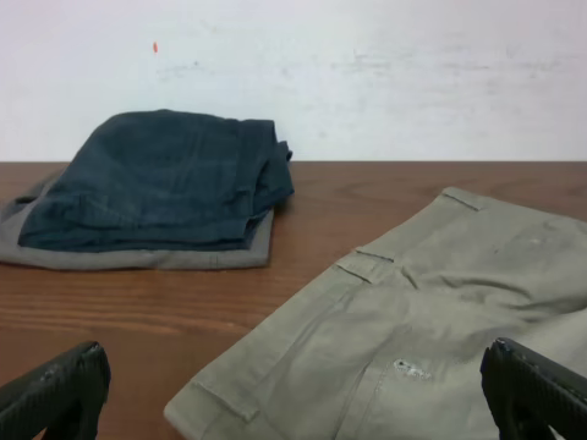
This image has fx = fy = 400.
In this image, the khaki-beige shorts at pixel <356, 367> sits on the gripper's right.
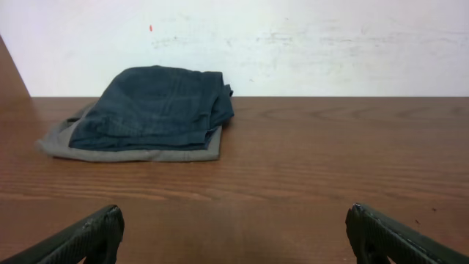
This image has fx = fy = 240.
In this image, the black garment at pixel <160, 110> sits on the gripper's left.
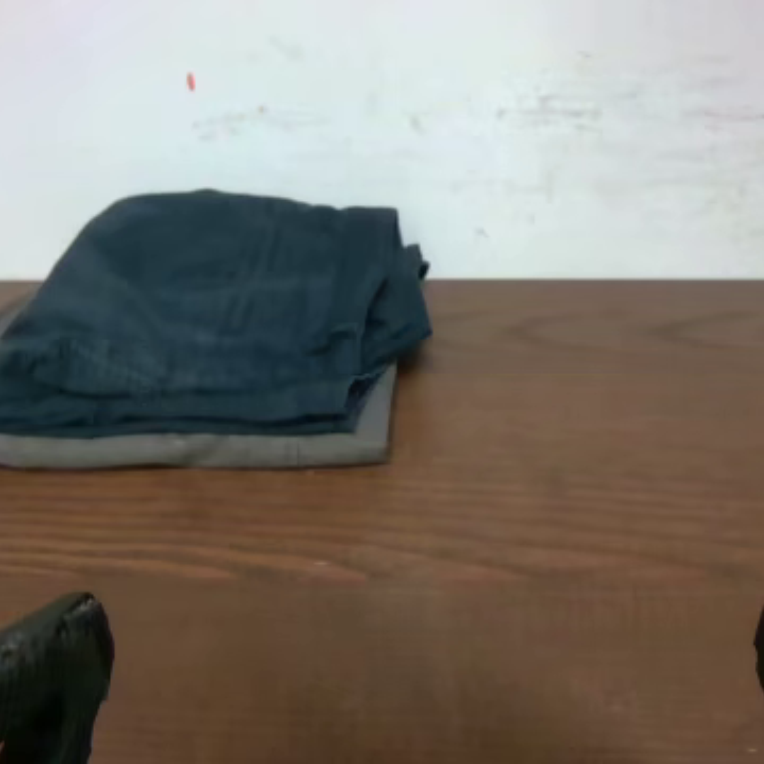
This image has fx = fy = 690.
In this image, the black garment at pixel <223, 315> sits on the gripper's left.
